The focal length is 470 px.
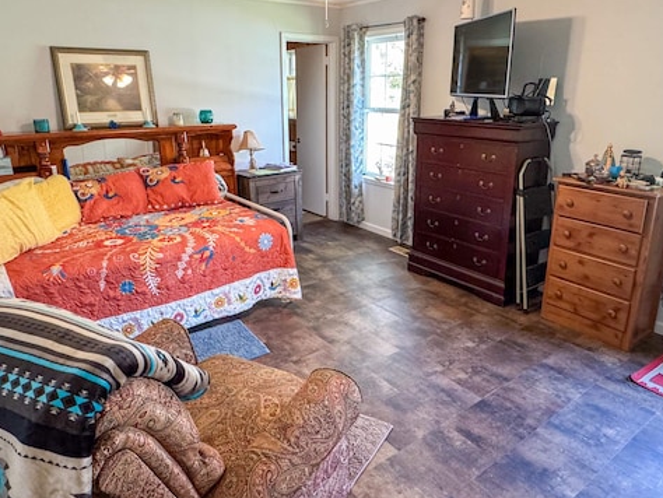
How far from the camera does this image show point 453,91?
3.66 meters

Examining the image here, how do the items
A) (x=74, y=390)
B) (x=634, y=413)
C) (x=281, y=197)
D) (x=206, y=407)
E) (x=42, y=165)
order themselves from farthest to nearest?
(x=281, y=197), (x=42, y=165), (x=634, y=413), (x=206, y=407), (x=74, y=390)

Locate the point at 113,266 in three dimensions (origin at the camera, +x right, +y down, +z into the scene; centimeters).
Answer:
(-123, 9, 272)

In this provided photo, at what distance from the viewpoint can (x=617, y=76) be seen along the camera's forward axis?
2940 mm

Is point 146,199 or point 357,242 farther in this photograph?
point 357,242

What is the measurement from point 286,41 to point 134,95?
1.64 m

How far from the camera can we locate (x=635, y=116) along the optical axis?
2.91 meters

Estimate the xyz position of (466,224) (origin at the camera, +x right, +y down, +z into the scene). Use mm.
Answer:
(1036, -192, 3550)

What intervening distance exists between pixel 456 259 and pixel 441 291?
0.93 feet

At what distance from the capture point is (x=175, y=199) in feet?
12.4

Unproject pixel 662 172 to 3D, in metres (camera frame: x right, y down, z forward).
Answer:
(2.05, -0.47, 2.81)

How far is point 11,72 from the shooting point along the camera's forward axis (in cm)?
354

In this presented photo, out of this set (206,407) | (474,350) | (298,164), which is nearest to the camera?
(206,407)

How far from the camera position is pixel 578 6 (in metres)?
3.03

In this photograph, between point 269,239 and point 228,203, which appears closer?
point 269,239

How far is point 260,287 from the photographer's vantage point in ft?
10.8

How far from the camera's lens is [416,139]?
393 cm

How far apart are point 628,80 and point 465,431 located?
7.93 feet

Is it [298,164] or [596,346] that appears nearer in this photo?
[596,346]

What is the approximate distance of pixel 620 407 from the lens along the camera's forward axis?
2.36 m

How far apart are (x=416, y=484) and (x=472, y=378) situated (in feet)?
2.71

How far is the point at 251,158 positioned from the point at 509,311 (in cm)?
278

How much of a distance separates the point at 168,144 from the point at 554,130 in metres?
3.21
